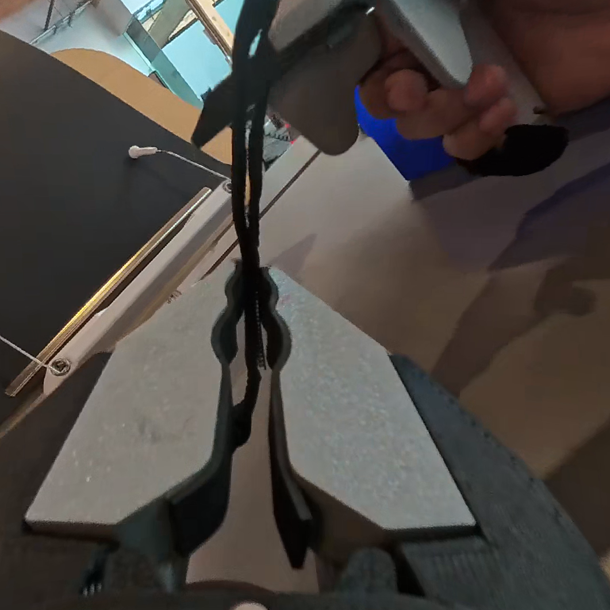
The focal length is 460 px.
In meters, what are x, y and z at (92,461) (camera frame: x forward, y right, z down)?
(0.069, -0.034, 0.025)

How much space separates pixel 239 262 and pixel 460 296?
0.500 ft

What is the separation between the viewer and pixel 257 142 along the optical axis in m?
0.138

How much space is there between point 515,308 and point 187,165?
0.938 feet

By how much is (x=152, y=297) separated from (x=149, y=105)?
0.202m

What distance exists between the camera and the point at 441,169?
14.94 inches

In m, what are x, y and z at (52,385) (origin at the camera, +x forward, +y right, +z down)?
(0.268, -0.157, 0.050)

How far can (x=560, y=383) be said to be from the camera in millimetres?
180

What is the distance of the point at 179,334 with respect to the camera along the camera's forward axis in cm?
9.8

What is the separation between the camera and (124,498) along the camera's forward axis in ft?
0.212

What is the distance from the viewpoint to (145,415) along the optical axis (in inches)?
3.07

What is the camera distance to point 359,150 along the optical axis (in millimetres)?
560

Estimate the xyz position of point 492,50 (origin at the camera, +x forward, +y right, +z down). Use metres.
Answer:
(0.211, 0.078, -0.109)

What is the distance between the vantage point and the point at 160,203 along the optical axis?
36.4 cm

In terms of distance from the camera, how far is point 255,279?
132mm
